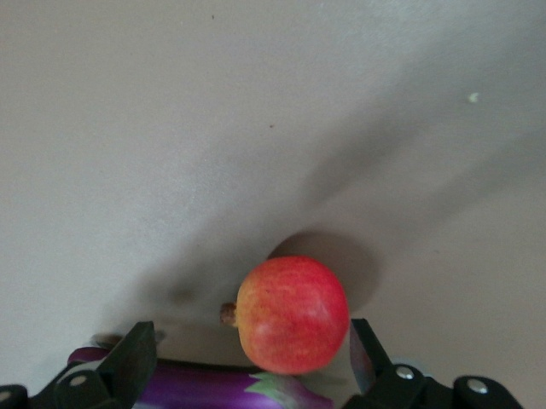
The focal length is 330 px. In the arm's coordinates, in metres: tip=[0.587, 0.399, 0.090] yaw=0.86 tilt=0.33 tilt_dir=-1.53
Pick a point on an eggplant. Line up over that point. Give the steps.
Eggplant: pixel (196, 388)
Where the gripper would land: (277, 271)
Offset right in the picture: about -0.075 m
Offset up in the picture: about -0.132 m
Picture right, in the arm's axes = (cos(yaw), sin(yaw)) = (cos(0.86), sin(0.86)) = (0.652, 0.758)
Picture up, in the arm's axes = (-sin(yaw), cos(yaw)) = (-0.758, 0.652)
Move = offset right * picture right + offset up * picture up = -0.075 * (0.652, 0.758) + (-0.132) * (-0.758, 0.652) = (0.051, -0.143) m
Goal = tip + move = (0.587, 0.399) + (0.051, -0.143) = (0.638, 0.256) m
Distance to move = sqrt(0.051^2 + (-0.143)^2) = 0.152 m
Already lined up (within 0.02 m)? 0.152 >= 0.02, so no
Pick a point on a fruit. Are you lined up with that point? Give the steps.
Fruit: pixel (292, 315)
Where the gripper would land: (277, 271)
Offset right in the picture: about 0.014 m
Offset up in the picture: about -0.016 m
Picture right, in the arm's axes = (cos(yaw), sin(yaw)) = (cos(0.86), sin(0.86)) = (0.652, 0.758)
Picture up, in the arm's axes = (-sin(yaw), cos(yaw)) = (-0.758, 0.652)
Move = offset right * picture right + offset up * picture up = 0.014 * (0.652, 0.758) + (-0.016) * (-0.758, 0.652) = (0.021, 0.000) m
Goal = tip + move = (0.587, 0.399) + (0.021, 0.000) = (0.608, 0.399) m
Distance to move = sqrt(0.021^2 + 0.000^2) = 0.021 m
Lined up (within 0.02 m)? 0.021 >= 0.02, so no
